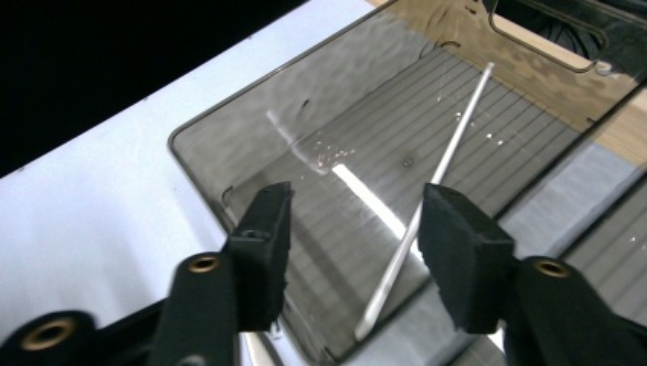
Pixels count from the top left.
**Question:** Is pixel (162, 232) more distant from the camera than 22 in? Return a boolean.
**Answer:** false

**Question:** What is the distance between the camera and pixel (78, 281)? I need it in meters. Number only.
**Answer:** 0.247

